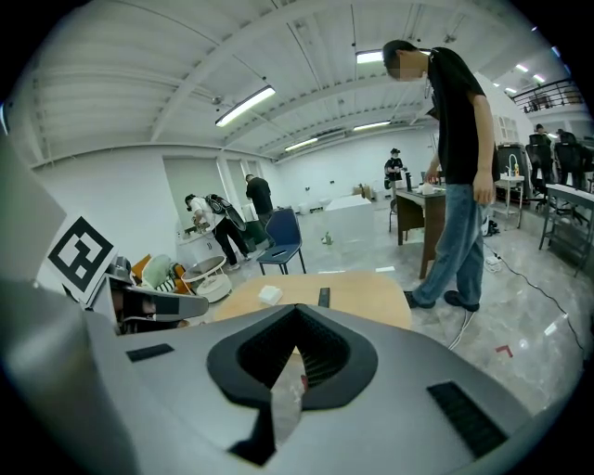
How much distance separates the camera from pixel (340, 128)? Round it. The depth of pixel (340, 128) is 3.9 m.
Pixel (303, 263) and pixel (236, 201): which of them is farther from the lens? Comparing pixel (303, 263) with pixel (236, 201), the object at greater depth is pixel (236, 201).
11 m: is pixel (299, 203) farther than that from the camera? no
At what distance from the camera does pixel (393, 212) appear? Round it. Seen from the camera, pixel (393, 212) lies at a depth of 1.9 m.
